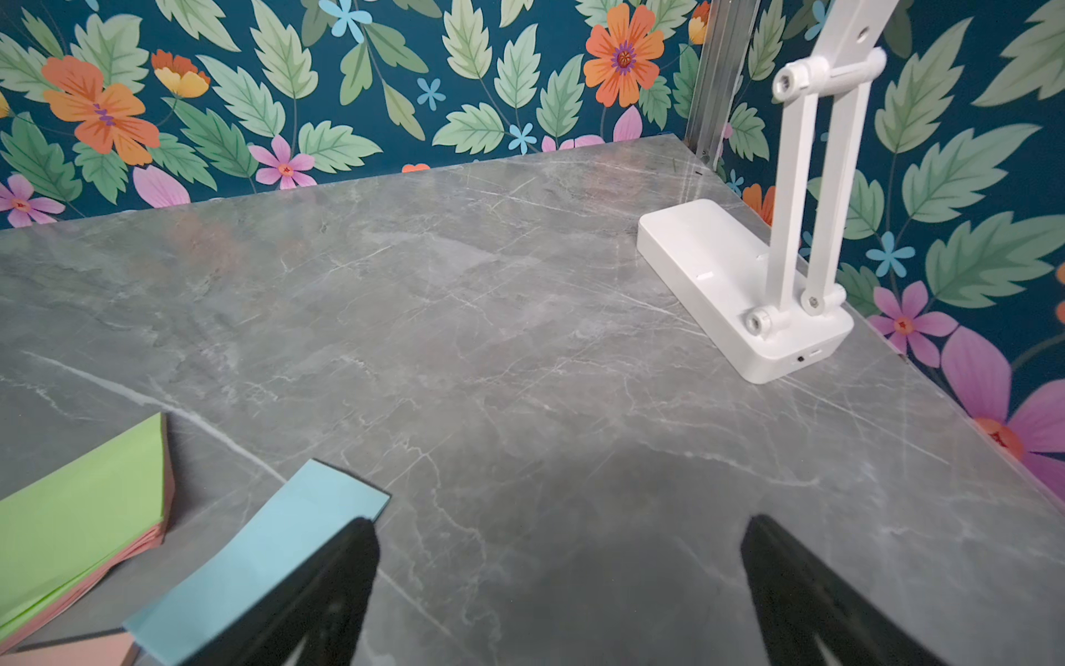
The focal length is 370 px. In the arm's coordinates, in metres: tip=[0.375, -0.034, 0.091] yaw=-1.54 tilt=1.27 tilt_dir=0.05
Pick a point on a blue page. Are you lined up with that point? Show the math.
Blue page: at (323, 498)
Spot straight below the gripper: (561, 612)
Offset right in the picture ≈ -0.114 m
Offset up in the picture ≈ 0.042 m
Picture right, in the arm's axes = (cos(yaw), sin(yaw)) = (cos(-1.54), sin(-1.54)) = (0.031, -1.000)
Picture up, in the arm's axes = (-sin(yaw), cos(yaw)) = (1.000, 0.031)
Move = offset right * picture right + offset up * picture up = -0.114 * (0.031, -1.000) + 0.042 * (1.000, 0.031) = (0.038, 0.115) m
Target = tip + move = (0.375, -0.034) + (0.038, 0.115) = (0.413, 0.081) m
Length of the move = sqrt(0.038^2 + 0.115^2) = 0.121 m
Lined up (within 0.02 m)? 0.121 >= 0.02, so no
